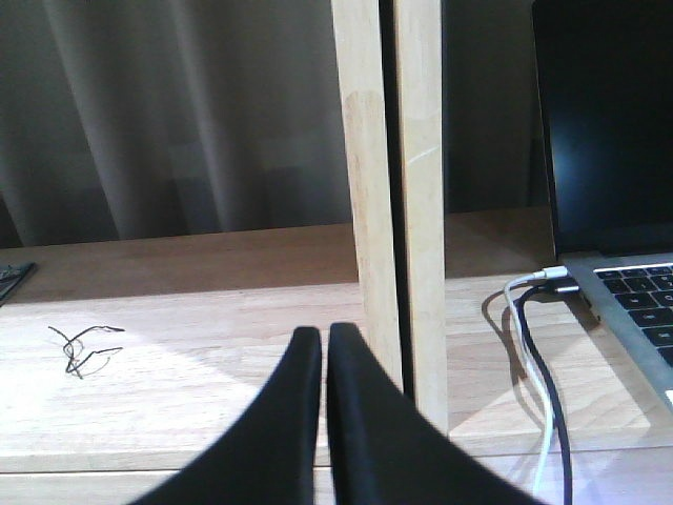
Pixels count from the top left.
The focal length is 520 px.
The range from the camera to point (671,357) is 321 mm.
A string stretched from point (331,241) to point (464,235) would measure 134 mm.
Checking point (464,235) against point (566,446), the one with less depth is point (566,446).
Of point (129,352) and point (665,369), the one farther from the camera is point (129,352).
